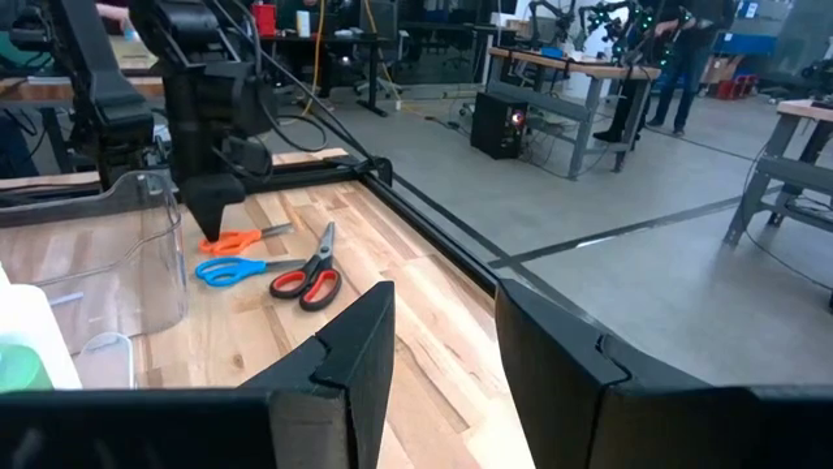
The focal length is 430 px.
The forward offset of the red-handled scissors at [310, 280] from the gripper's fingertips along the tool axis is 337 millimeters.
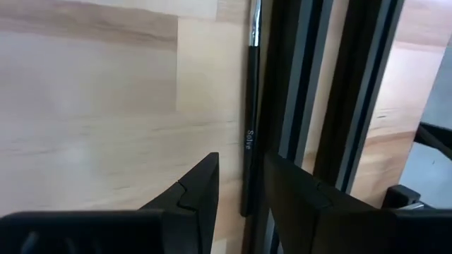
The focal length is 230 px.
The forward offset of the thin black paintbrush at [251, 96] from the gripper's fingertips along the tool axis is 25 millimeters.
